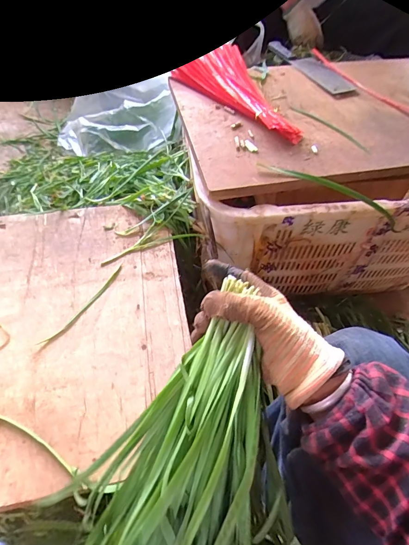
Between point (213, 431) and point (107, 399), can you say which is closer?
point (213, 431)

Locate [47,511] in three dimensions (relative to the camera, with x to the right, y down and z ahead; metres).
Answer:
(-0.243, 0.370, 0.542)

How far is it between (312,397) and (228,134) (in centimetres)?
48.1

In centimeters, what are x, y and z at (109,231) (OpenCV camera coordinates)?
(-17.2, -7.4, 63.6)

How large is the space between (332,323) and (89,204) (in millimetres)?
567

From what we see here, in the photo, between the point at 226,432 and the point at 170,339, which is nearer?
the point at 226,432

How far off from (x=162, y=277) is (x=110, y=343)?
13.8 cm

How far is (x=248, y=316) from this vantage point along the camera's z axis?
317mm

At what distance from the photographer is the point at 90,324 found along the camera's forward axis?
52.8cm

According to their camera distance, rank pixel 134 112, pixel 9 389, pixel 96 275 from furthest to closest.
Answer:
pixel 134 112, pixel 96 275, pixel 9 389

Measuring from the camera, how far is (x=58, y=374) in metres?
0.480

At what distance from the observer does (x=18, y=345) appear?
0.501 m

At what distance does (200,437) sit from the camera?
0.970ft

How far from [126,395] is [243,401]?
222 mm

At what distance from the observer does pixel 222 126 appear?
64.3cm

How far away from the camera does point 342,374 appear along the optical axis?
0.306m

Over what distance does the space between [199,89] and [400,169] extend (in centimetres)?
40.9

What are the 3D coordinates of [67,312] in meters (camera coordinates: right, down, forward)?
(-0.211, 0.061, 0.538)

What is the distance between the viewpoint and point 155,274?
0.587 m

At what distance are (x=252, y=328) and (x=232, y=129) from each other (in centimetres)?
43.9

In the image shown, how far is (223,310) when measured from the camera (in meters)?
0.321

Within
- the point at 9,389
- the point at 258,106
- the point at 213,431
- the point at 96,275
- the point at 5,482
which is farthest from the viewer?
the point at 258,106

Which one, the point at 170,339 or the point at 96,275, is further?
the point at 96,275
